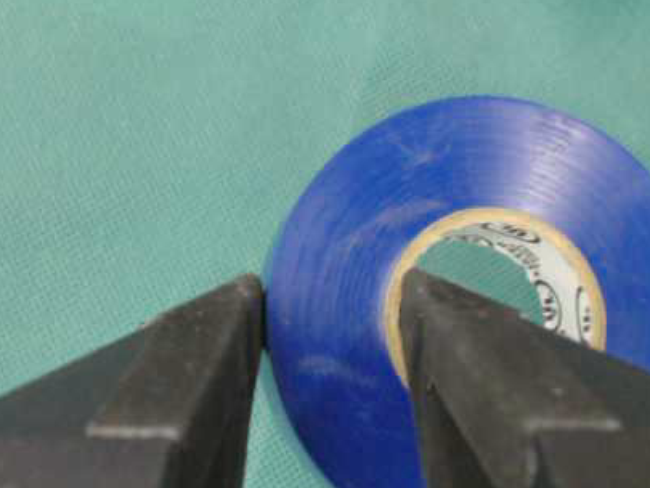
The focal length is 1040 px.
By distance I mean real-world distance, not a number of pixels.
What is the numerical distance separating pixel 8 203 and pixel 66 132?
0.78 inches

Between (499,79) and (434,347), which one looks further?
(499,79)

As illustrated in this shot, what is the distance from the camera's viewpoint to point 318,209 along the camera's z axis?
164 millimetres

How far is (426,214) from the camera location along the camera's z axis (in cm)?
16.7

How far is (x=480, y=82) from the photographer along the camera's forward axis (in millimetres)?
248

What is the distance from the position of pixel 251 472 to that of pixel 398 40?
10.5 cm

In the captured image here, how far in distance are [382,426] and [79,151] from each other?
10.2cm

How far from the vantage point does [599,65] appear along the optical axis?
25.5 centimetres

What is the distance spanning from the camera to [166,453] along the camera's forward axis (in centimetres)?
8.8

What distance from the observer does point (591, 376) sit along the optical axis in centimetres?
9.9

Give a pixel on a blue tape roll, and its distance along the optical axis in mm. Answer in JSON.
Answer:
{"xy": [493, 151], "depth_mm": 171}

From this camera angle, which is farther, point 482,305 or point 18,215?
point 18,215

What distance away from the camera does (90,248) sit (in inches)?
8.68

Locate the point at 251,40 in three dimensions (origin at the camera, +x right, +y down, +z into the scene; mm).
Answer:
(-17, -46, 237)

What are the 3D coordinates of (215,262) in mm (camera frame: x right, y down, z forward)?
(-24, 4, 226)

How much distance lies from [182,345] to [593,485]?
0.049m

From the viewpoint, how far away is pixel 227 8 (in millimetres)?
238

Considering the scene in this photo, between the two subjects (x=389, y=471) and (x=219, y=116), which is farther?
(x=219, y=116)
